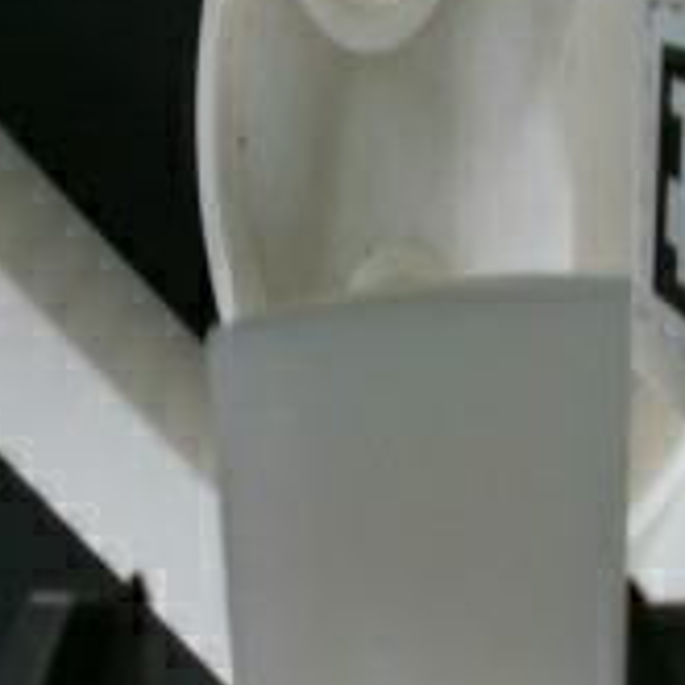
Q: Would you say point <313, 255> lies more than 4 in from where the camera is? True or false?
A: true
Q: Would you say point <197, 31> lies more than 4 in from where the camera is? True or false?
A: true
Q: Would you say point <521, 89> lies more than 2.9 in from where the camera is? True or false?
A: true
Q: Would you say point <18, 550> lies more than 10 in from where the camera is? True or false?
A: false
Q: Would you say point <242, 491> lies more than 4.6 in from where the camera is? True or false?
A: false
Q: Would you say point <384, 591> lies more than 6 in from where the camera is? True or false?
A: false
